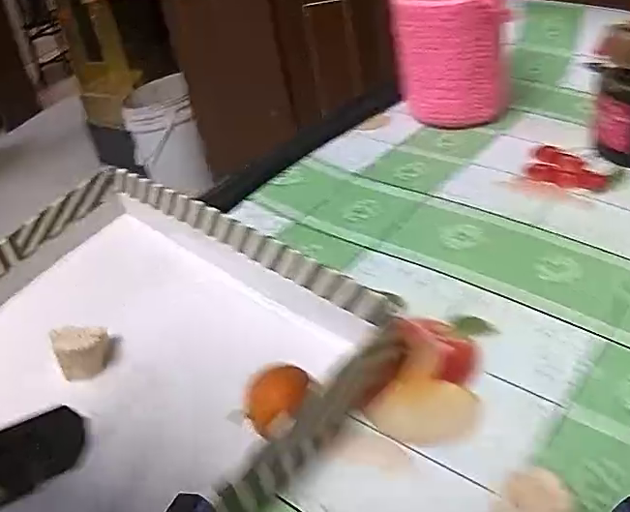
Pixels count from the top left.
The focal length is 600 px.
(1) Depth of pixel <438, 403> from the viewer (m)? Tell me briefly.
Solution: Roughly 0.235m.
(2) Depth of pixel <197, 368> from the viewer (m)? Tell me briefly.
Solution: Roughly 0.268m.
(3) Depth of pixel <201, 163> from the viewer (m)? Tell me briefly.
Solution: Roughly 1.891m.
